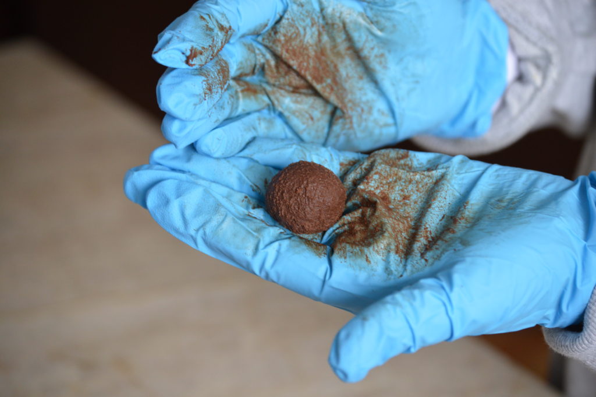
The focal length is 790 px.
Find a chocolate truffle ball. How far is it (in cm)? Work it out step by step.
Pixel: (305, 197)
Edge pixels: (265, 194), (345, 201)
Apparent size = √((345 − 265)² + (201 − 194)²) = 80 px
Actual size ≈ 3.1 cm
Depth = focal length × actual size ÷ apparent size = 790 × 3.1 ÷ 80 = 30.6 cm
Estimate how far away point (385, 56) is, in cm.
34.9
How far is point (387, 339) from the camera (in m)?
0.258
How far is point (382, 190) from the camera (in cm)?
31.8
